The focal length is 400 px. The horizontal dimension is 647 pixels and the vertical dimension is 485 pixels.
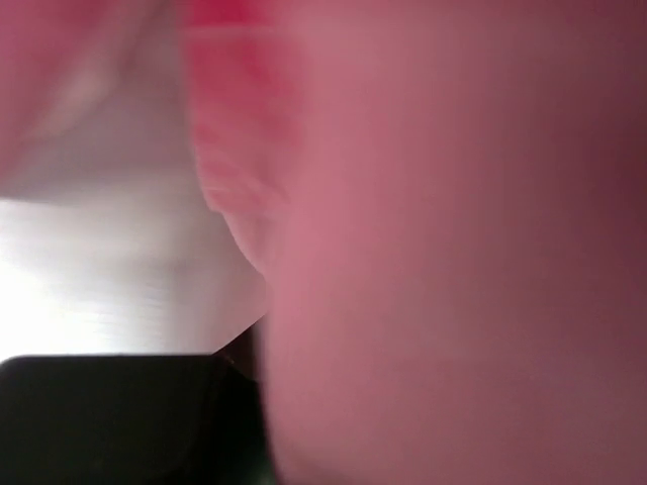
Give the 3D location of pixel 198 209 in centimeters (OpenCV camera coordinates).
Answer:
(-5.4, -1.6, 17.2)

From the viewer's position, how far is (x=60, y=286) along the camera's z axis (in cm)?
15.2

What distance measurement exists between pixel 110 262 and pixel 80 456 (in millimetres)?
147

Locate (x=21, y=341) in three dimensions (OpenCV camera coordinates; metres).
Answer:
(-0.115, 0.036, 0.150)

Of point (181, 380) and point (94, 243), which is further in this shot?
point (94, 243)

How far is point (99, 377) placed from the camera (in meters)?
0.032

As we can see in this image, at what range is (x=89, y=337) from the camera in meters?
0.163

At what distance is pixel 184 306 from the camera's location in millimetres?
180

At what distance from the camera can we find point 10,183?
0.134m

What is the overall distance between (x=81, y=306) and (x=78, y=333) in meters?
0.012

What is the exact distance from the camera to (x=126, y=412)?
30 millimetres

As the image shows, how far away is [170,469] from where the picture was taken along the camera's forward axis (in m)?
0.029

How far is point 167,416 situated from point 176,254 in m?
0.152

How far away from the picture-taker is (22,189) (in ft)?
0.449

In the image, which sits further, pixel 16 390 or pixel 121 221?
pixel 121 221

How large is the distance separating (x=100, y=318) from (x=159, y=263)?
32mm

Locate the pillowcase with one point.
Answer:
(435,254)
